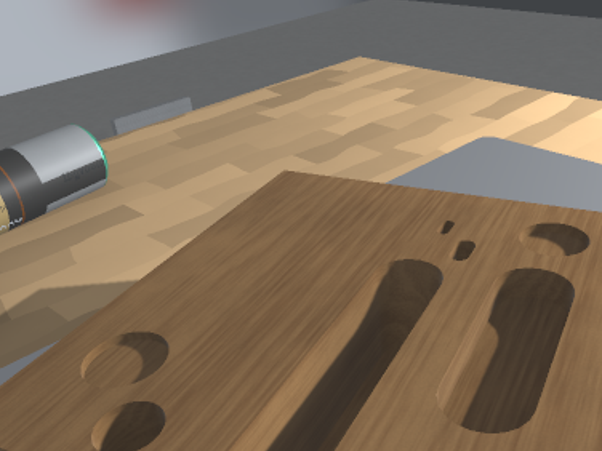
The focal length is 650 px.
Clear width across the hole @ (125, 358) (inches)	1.2 inches
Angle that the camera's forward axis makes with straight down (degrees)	62°
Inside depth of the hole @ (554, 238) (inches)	0.2 inches
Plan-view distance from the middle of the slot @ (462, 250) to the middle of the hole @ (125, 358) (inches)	5.5 inches
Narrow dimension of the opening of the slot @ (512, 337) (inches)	1.2 inches
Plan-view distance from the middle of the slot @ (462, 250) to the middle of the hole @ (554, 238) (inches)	1.5 inches
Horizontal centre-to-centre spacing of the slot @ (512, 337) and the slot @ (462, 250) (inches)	2.4 inches
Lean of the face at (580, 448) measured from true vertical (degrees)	90°
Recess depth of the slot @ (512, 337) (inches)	0.5 inches
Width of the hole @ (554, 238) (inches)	1.1 inches
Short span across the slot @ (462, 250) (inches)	0.3 inches
